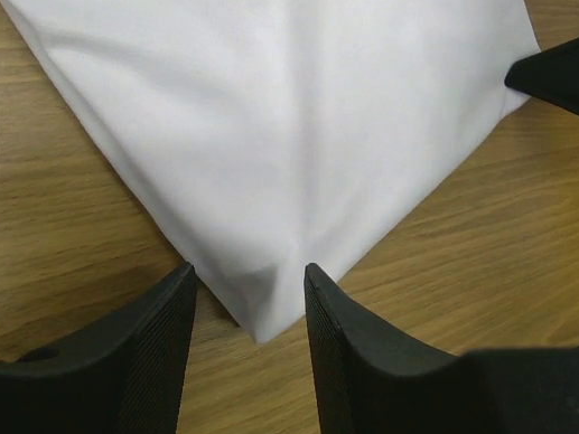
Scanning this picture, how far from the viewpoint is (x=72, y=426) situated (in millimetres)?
55

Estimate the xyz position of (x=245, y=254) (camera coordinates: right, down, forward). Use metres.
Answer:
(-0.017, 0.014, 0.165)

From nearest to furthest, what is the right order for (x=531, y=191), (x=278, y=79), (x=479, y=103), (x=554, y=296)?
(x=278, y=79)
(x=479, y=103)
(x=531, y=191)
(x=554, y=296)

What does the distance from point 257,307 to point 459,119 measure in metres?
0.134

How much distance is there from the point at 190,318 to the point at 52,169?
0.066 meters

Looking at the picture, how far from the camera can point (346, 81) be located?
179 millimetres

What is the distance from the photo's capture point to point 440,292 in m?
0.240

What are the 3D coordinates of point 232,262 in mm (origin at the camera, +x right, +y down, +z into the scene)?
(-22, 17, 163)

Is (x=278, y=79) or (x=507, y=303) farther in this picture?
(x=507, y=303)

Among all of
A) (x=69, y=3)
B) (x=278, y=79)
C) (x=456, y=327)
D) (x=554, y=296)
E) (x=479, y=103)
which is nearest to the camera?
(x=69, y=3)

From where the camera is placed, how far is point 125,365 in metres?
0.073

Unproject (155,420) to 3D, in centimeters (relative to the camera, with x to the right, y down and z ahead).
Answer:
(-2.8, 4.3, 9.0)

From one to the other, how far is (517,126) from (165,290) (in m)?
0.228

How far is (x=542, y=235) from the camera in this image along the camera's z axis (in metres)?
0.283

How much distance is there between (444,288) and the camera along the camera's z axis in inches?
9.48

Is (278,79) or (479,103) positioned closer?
(278,79)

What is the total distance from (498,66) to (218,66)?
15.7 centimetres

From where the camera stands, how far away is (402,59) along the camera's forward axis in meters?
0.193

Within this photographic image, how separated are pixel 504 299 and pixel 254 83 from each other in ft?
0.676

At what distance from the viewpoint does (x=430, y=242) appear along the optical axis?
231 millimetres

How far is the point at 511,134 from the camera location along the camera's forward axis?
25.5 centimetres
